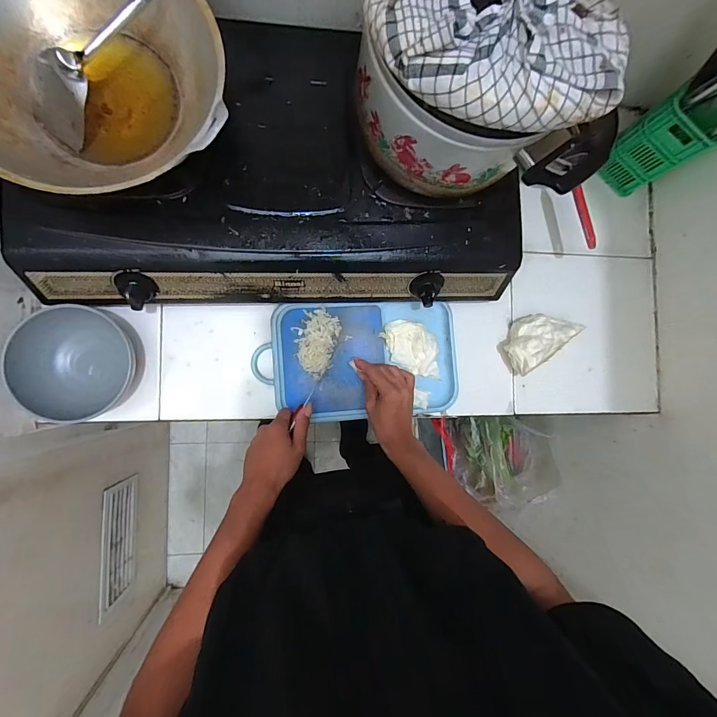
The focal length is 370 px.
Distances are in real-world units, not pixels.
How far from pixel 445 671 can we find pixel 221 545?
0.26m

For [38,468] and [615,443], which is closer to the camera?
[38,468]

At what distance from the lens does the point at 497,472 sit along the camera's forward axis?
3.256 feet

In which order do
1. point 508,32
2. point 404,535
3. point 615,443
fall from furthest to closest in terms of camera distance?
point 615,443, point 404,535, point 508,32

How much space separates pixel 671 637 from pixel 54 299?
1.28 meters

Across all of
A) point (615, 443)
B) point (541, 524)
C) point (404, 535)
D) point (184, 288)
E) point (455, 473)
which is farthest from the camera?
point (455, 473)

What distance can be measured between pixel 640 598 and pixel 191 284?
3.605ft

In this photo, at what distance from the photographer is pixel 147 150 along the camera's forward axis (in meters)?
0.47

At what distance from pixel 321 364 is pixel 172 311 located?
10.12 inches

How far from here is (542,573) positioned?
38.6 cm

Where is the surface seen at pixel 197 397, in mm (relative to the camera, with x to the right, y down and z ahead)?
(-262, 64, 607)

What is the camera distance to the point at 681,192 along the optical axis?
68.4 centimetres

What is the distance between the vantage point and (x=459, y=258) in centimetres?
56.1

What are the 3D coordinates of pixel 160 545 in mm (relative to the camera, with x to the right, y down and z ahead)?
(-663, 627, 1250)

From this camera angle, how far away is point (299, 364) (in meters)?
0.60

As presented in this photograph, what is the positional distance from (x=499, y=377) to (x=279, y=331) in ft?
1.35

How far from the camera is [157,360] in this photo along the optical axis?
0.60 metres

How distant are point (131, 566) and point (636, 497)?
1302 millimetres

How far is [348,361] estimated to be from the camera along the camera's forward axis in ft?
2.02

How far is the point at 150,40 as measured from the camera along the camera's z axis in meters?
0.47

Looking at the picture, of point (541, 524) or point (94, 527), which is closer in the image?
point (94, 527)

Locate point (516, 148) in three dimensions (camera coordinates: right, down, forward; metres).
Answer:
(0.171, -0.227, 0.403)

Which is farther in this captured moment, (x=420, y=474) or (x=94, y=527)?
(x=94, y=527)
